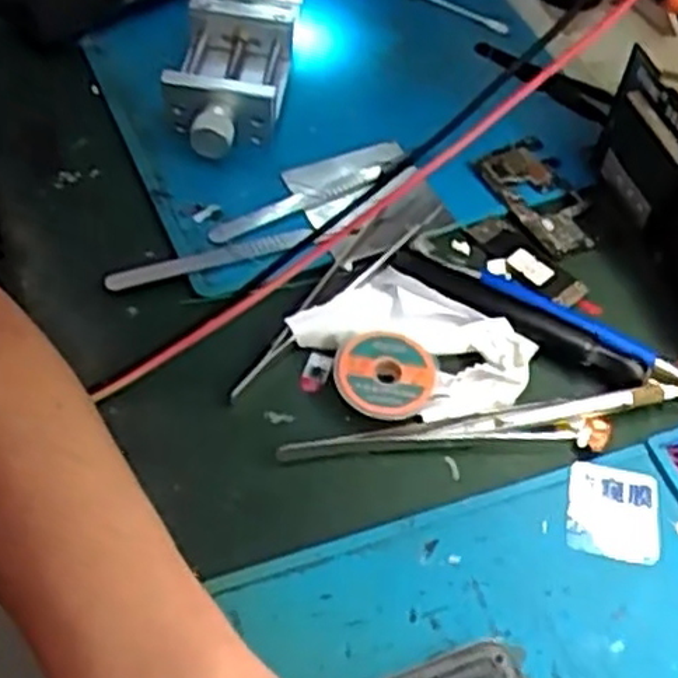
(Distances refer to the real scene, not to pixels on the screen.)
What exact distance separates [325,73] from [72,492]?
12.69 inches

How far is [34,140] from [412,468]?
0.849 ft

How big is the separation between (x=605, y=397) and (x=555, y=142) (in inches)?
6.54

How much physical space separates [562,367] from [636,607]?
0.114 m

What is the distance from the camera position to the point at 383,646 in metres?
0.337

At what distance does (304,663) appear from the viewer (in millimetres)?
332

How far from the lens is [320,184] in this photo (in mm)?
470

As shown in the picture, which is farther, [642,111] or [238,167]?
[238,167]

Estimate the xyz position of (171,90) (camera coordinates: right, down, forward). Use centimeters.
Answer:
(-8.3, -12.3, 47.3)

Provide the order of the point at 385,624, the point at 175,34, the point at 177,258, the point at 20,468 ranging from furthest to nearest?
the point at 175,34
the point at 177,258
the point at 385,624
the point at 20,468

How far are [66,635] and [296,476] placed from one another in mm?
126

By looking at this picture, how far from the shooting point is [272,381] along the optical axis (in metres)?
0.411

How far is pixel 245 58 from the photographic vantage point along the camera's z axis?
1.703 ft

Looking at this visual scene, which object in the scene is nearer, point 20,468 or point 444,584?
point 20,468

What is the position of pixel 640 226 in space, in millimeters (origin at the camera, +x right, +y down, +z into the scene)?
(145, -54, 446)

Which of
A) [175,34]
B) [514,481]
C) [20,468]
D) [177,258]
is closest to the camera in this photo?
[20,468]

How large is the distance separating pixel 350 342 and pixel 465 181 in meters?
0.133

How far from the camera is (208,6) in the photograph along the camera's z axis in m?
0.515

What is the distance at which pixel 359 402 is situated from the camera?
394 millimetres

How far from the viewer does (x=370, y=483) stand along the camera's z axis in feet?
1.242

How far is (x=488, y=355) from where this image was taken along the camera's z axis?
0.415m

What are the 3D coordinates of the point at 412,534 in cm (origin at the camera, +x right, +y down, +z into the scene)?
(2.9, 7.7, 36.3)

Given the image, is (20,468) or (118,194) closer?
(20,468)
